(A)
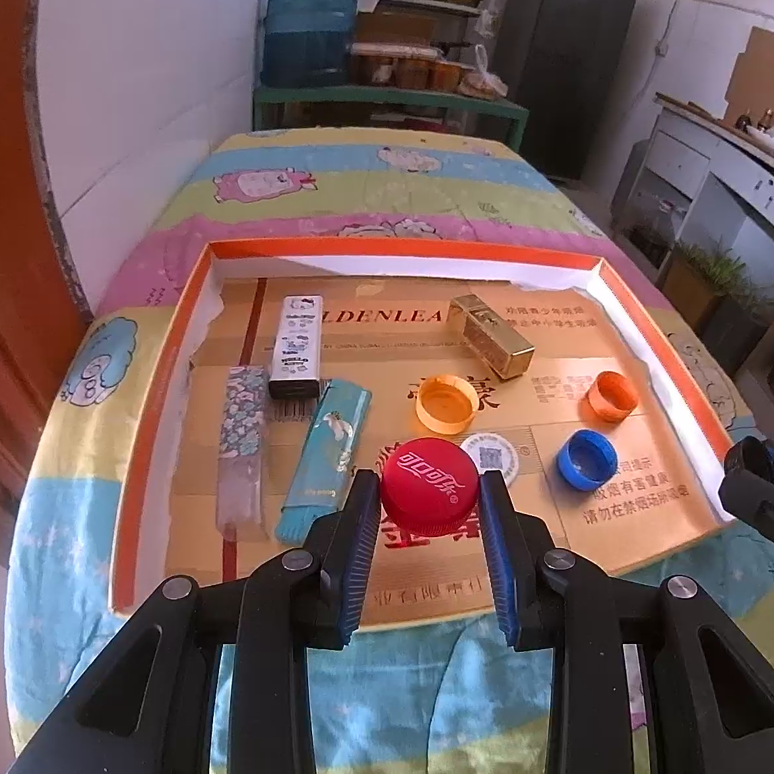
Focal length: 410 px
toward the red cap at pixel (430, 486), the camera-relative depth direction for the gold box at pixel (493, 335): closer
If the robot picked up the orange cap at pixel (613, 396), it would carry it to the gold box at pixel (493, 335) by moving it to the left in the frame.
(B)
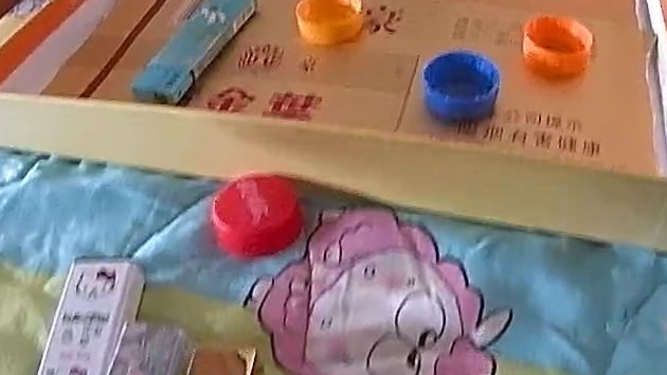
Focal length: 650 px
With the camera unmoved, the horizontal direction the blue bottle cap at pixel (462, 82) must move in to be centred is left.
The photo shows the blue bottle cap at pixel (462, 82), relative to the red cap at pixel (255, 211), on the right.
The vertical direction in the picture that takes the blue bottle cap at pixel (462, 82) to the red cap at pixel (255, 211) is down.
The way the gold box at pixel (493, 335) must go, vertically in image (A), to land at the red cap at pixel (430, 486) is down.
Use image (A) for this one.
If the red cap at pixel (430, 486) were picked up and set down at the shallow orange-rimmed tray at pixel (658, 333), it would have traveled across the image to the right.
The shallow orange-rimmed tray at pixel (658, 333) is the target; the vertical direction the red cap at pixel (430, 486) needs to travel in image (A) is up.
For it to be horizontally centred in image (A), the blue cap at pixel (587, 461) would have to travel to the left.
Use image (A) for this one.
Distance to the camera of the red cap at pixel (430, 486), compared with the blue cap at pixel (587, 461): closer.
